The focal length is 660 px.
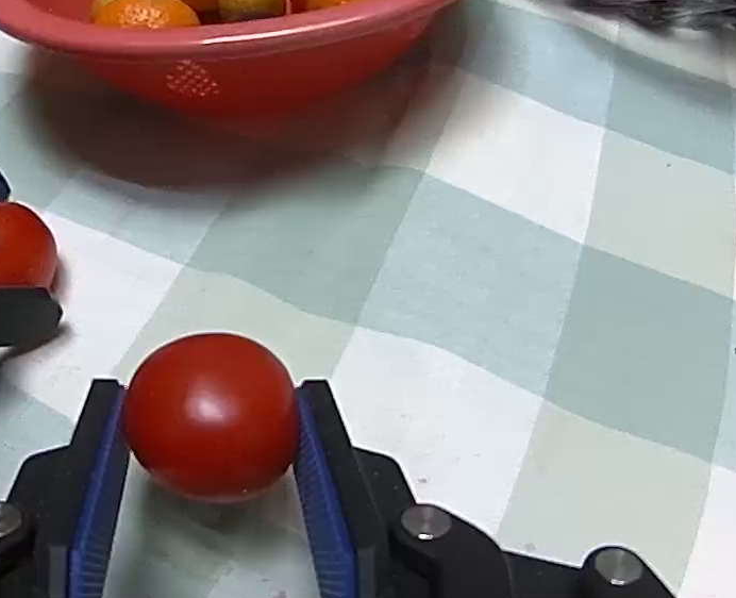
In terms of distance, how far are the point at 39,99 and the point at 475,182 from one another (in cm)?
16.1

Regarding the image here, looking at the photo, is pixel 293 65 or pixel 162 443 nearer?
pixel 162 443

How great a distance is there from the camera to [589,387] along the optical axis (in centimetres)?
16.4

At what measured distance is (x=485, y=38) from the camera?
0.232m

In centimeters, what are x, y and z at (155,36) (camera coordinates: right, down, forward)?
(-5.0, -6.4, 14.4)

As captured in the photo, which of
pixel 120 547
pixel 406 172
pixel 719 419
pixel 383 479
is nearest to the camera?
pixel 383 479

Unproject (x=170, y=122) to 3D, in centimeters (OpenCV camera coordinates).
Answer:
(-6.6, -6.0, 20.8)

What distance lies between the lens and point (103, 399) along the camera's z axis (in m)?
0.107

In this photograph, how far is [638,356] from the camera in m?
0.169

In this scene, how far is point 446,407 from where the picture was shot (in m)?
0.158

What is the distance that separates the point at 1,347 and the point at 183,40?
0.098 metres

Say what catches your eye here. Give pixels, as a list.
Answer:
- red colander bowl [205,70]

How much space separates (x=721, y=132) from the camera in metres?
0.217

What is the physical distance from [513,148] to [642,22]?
0.112 metres

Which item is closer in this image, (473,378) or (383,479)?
(383,479)

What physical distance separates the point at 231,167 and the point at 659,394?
0.472 ft

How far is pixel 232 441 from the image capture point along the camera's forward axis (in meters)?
0.107

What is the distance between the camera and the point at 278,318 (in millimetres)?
170
